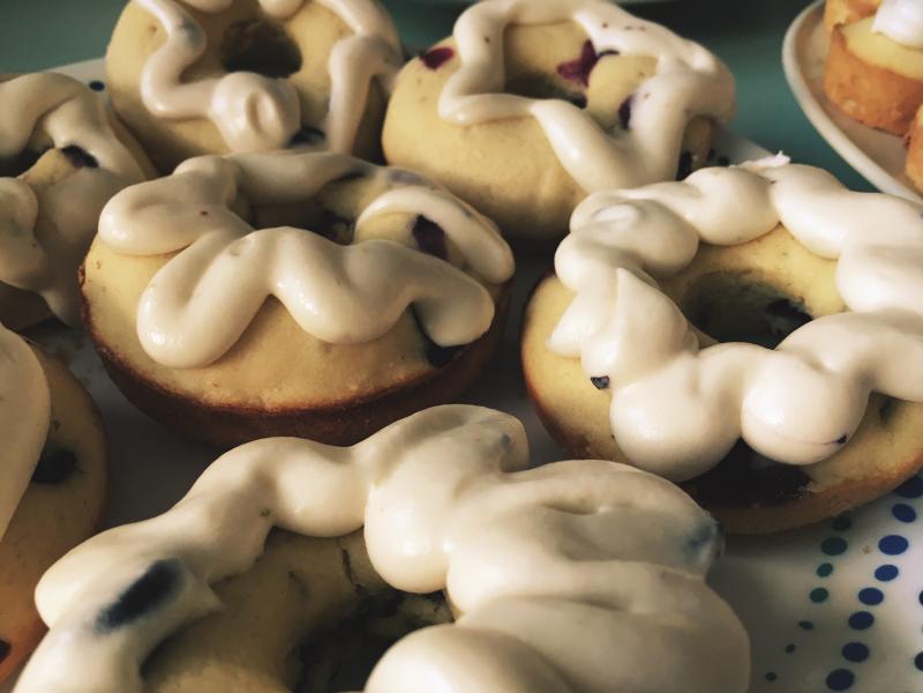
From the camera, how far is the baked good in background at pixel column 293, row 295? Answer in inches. It's about 10.7 in away.
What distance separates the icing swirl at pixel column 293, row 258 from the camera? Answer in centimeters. Roughly 27.1 cm.
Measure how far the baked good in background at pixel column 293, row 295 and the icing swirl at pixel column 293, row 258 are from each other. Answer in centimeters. About 0.7 cm apart.
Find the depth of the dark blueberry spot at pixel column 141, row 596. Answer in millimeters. The depth is 227 mm.
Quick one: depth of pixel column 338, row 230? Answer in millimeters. Its depth is about 307 mm.
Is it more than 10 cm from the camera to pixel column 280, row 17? Yes
